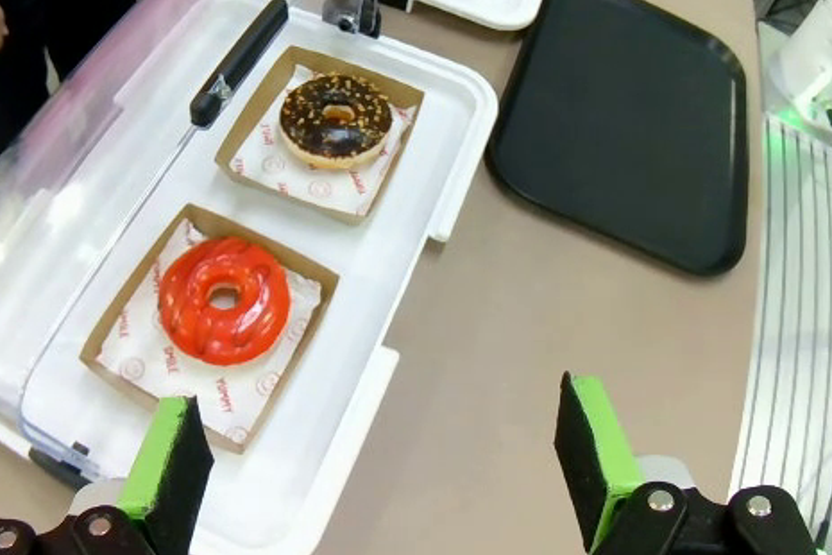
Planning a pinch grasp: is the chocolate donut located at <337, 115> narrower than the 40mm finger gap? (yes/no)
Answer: No.
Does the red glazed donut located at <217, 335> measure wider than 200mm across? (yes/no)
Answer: No.
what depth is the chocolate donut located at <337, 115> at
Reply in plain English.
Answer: From the viewpoint of this photo, the chocolate donut located at <337, 115> is 534mm away.
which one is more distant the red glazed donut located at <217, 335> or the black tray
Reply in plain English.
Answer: Out of the red glazed donut located at <217, 335> and the black tray, the one further from the camera is the black tray.
